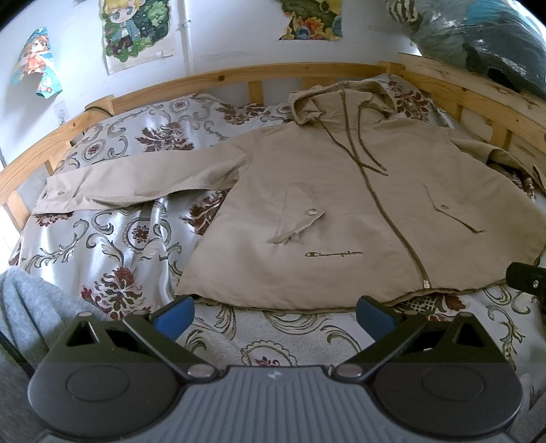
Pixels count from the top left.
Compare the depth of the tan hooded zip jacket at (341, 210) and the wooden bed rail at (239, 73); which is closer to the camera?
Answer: tan hooded zip jacket
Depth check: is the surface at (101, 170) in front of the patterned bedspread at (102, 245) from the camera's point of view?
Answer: no
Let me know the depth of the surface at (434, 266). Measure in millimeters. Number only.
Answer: 280
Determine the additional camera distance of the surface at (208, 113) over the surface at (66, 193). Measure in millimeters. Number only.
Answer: 317
